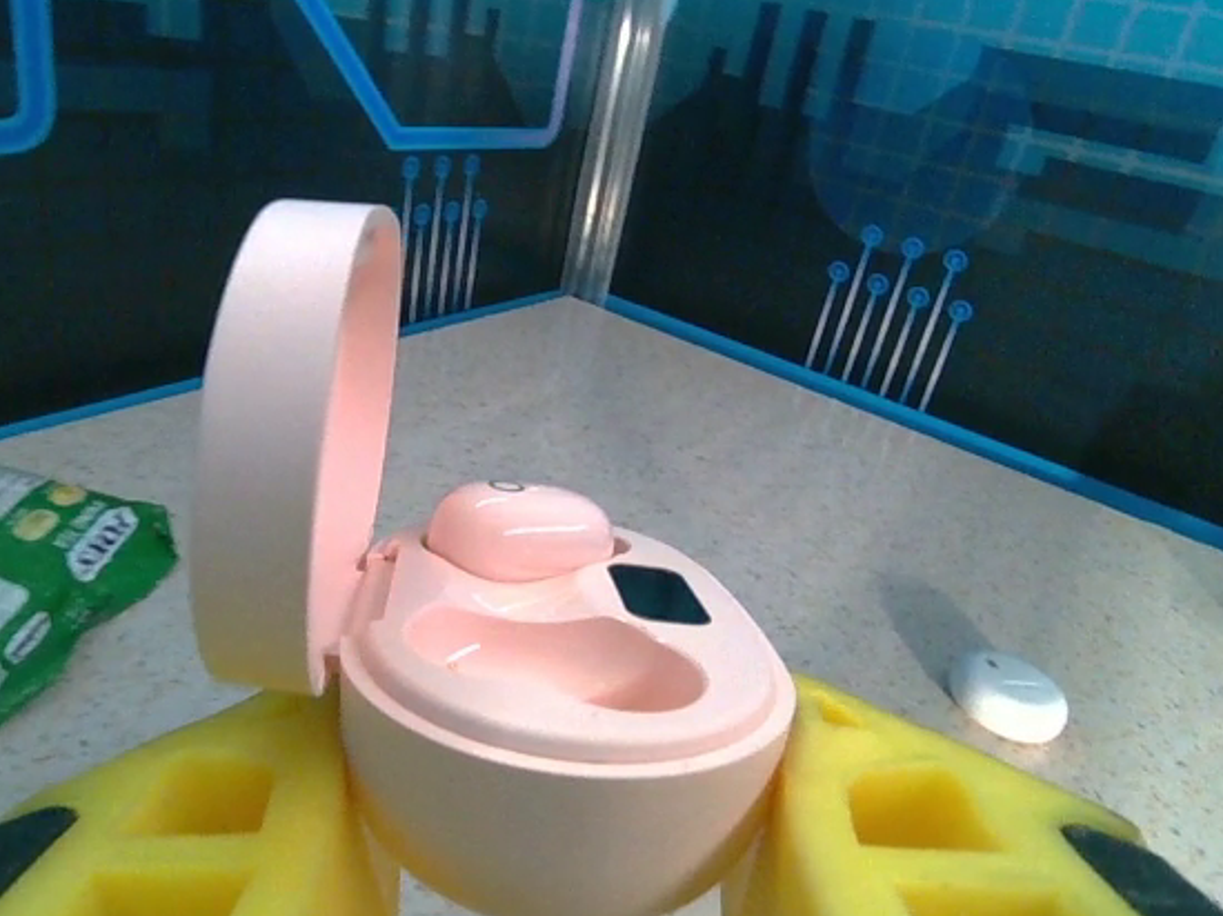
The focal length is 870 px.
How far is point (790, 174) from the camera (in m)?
0.79
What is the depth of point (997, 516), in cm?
59.1
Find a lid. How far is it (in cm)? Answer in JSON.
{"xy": [296, 394], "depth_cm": 6.1}
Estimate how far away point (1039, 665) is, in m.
0.44
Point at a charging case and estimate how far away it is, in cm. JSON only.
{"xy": [563, 743], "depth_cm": 5.9}
